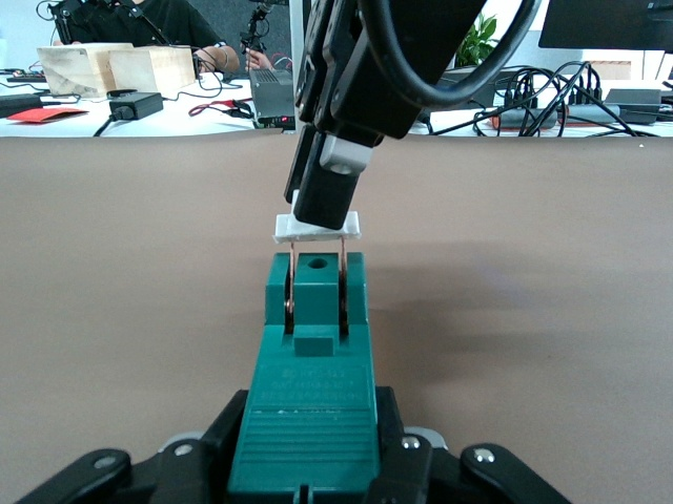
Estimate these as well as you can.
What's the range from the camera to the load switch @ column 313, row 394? From where the picture was taken, the load switch @ column 313, row 394 is about 135 millimeters away.
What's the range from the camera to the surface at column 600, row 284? From where the picture was taken, the surface at column 600, row 284 is about 250 millimeters away.
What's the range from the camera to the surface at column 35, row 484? From where the picture was taken, the surface at column 35, row 484 is about 141 millimeters away.
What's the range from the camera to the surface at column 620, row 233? From where the picture was taken, the surface at column 620, row 233 is about 309 millimeters away.
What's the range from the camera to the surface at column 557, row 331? From where the picture was taken, the surface at column 557, row 331 is about 211 millimeters away.
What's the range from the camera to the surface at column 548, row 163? From where the picture was taken, the surface at column 548, row 163 is about 463 millimeters away.
